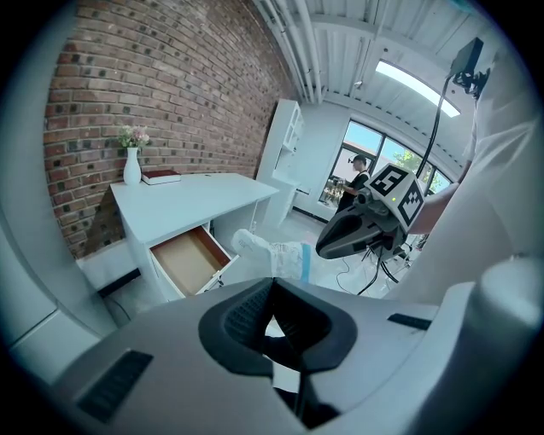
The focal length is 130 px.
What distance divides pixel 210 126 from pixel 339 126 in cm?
306.9

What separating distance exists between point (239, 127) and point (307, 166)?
2149 millimetres

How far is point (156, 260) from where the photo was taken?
0.406m

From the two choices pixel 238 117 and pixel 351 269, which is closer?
pixel 238 117

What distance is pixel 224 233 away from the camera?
1.410 meters

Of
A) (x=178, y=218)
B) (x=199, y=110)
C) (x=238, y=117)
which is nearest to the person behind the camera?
(x=178, y=218)

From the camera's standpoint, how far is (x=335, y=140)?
8.845 ft

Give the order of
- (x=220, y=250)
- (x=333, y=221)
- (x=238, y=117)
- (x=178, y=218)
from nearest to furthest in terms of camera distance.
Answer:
(x=333, y=221)
(x=178, y=218)
(x=220, y=250)
(x=238, y=117)

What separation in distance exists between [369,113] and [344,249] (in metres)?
3.926

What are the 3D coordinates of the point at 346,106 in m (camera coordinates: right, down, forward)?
(1.810, -2.720, 2.291)

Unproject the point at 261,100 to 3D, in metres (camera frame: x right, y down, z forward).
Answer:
(-0.139, -1.589, 1.382)

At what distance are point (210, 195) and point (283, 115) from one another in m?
1.797

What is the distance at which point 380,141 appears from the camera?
2558 millimetres

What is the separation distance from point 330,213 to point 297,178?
1251 millimetres

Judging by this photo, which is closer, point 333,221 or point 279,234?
point 333,221

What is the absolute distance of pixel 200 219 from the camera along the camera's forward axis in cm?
51.5

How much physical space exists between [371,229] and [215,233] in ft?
5.095

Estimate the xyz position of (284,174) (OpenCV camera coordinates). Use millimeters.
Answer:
(274, -927, 2678)

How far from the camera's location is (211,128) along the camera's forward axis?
98.8 cm

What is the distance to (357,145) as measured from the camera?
9.238 feet

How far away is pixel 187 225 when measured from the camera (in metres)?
0.460

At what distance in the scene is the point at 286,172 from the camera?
2662mm

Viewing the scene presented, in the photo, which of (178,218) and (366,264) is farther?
(366,264)
